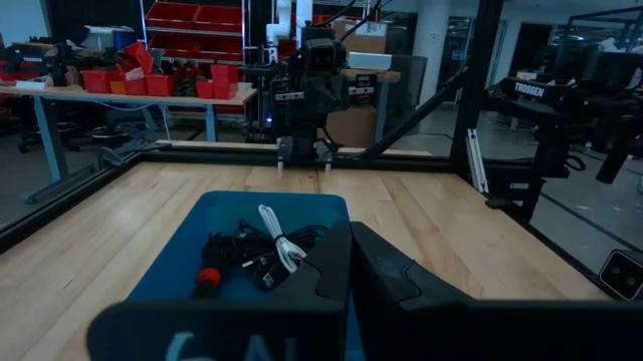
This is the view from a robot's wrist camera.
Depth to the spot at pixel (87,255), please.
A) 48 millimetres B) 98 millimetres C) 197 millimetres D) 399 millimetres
D
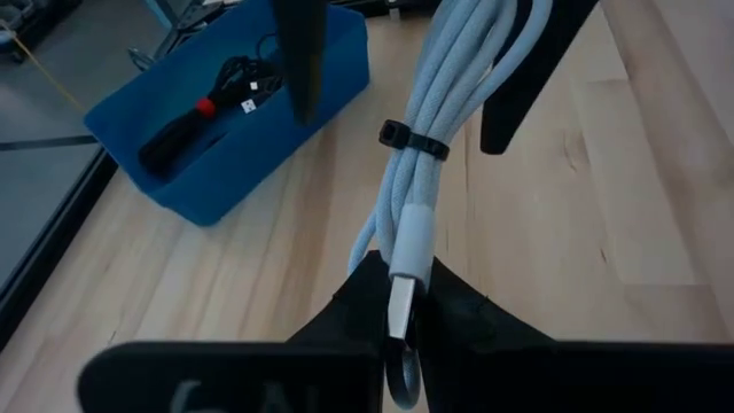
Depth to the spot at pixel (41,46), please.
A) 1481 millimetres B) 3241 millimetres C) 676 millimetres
B
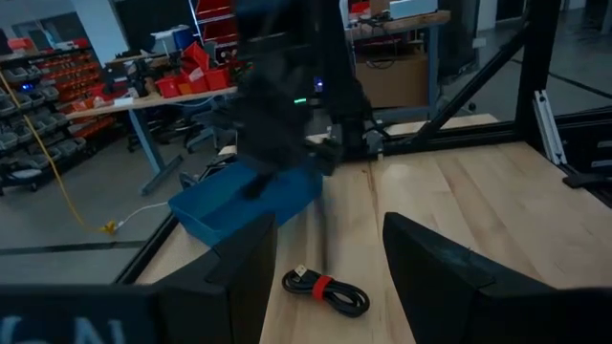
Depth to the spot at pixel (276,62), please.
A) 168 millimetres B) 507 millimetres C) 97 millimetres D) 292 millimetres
D
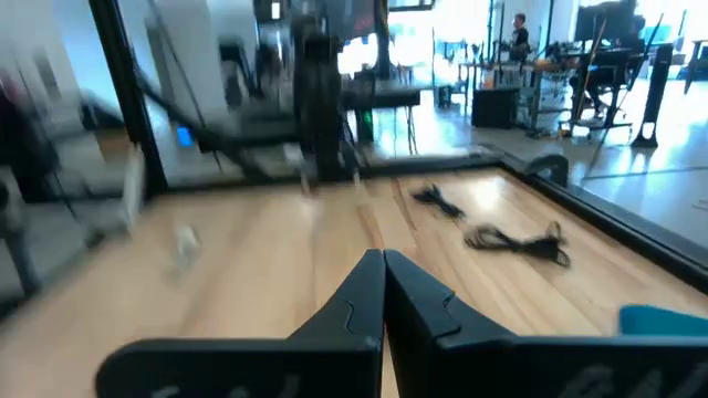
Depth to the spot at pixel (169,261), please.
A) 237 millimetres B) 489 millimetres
B
